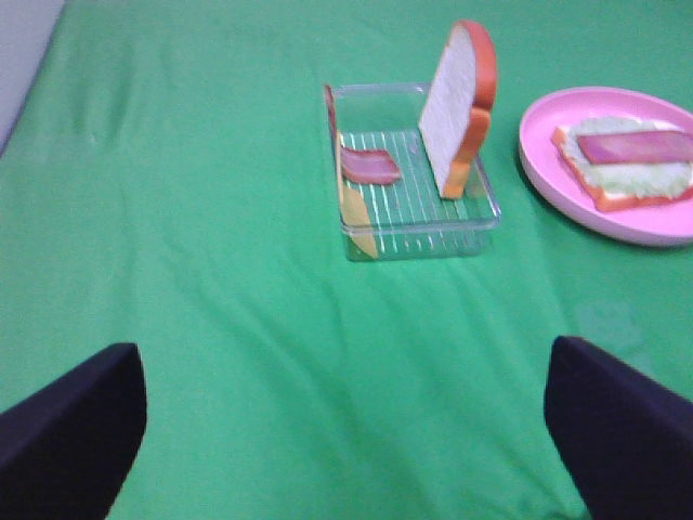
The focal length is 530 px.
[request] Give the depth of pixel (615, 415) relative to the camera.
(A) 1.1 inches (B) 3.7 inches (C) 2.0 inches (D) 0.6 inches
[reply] B
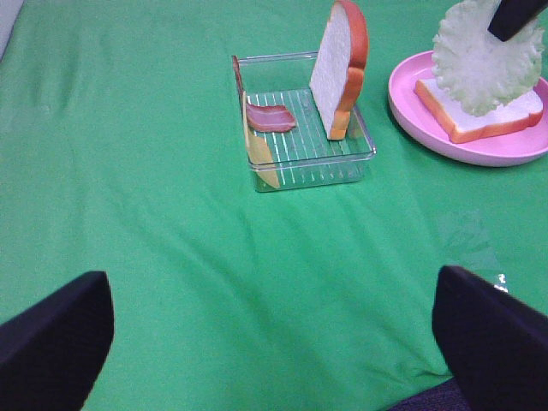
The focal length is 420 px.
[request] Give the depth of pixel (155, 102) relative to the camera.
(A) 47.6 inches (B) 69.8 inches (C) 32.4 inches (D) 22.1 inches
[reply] D
